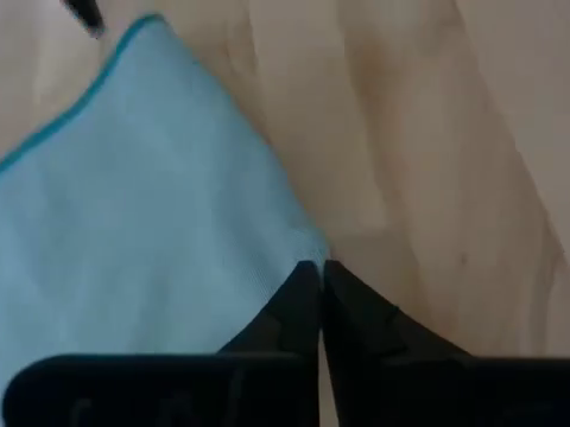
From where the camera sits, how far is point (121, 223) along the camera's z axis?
175 mm

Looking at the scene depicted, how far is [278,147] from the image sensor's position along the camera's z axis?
0.169 meters

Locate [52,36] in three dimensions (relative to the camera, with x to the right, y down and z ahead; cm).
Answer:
(-14.8, -11.3, 24.5)

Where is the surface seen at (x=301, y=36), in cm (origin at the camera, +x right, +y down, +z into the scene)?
(0.8, -8.6, 18.6)

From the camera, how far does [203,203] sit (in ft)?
0.539

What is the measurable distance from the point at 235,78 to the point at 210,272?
9.6 centimetres

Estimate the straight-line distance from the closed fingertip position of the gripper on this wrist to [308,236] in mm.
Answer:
39

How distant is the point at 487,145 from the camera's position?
0.468 ft

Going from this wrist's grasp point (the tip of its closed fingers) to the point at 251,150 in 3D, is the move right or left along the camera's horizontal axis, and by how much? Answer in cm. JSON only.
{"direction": "left", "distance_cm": 2.6}

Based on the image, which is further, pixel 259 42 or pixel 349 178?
pixel 259 42

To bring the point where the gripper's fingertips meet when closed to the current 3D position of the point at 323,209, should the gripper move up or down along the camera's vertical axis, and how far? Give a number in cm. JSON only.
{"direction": "up", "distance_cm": 2.2}

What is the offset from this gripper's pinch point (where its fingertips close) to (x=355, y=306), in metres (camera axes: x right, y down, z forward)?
(0.002, -0.002, -0.033)

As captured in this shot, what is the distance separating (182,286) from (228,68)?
0.358 ft

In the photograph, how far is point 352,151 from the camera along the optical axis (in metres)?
0.158

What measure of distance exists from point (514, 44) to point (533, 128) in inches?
1.53

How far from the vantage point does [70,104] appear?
21.8 centimetres

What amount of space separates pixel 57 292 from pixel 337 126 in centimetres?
14.6

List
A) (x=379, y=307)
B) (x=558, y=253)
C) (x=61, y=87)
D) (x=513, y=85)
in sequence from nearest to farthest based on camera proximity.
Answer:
(x=379, y=307), (x=558, y=253), (x=513, y=85), (x=61, y=87)

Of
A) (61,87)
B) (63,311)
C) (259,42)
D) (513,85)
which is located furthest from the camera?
(61,87)

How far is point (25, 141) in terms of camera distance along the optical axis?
206 millimetres

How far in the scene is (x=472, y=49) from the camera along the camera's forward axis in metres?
0.157

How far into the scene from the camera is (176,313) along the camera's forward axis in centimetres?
15.4

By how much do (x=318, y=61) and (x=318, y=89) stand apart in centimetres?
1.6

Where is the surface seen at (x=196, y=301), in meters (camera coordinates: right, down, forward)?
(-0.035, 0.035, 0.153)

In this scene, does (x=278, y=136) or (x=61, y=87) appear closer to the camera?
(x=278, y=136)

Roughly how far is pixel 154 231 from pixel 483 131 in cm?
14.0

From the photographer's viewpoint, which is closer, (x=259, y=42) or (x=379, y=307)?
(x=379, y=307)
